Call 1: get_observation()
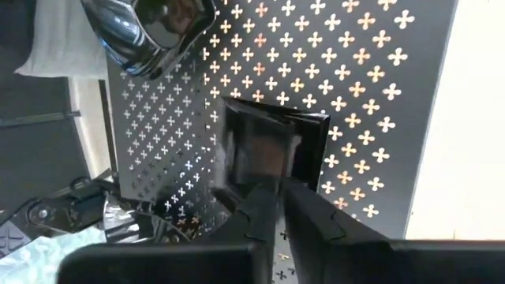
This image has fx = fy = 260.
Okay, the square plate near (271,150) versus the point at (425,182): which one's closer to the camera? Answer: The square plate near (271,150).
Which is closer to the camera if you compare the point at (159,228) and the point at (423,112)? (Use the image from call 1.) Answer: The point at (423,112).
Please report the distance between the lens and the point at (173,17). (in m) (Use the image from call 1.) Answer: 0.138 m.
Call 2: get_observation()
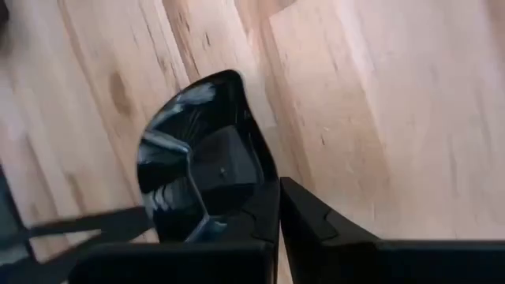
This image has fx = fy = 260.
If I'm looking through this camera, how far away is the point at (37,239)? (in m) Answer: 0.292 m.
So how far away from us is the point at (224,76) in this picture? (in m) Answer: 0.138 m.
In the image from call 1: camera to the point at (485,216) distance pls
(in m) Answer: 0.244 m.
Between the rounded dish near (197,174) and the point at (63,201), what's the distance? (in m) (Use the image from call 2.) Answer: 0.194 m.
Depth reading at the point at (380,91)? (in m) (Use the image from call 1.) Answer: 0.124 m.
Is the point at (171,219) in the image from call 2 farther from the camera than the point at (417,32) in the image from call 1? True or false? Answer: True.
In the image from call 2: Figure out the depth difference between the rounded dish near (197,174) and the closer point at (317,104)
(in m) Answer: 0.024 m.
